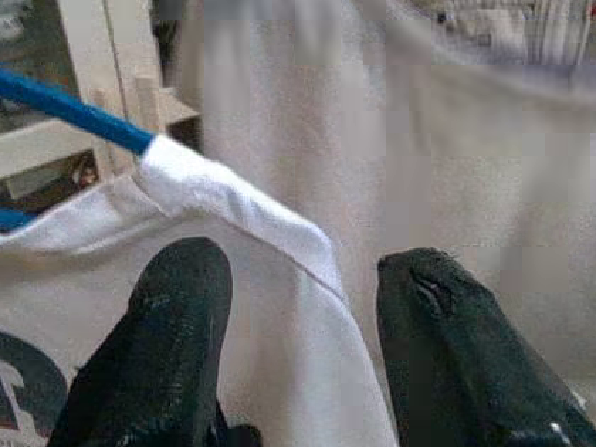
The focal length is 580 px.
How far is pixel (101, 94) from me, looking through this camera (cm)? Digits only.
80.1
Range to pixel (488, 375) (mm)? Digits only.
66
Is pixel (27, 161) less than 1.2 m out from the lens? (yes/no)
Yes.
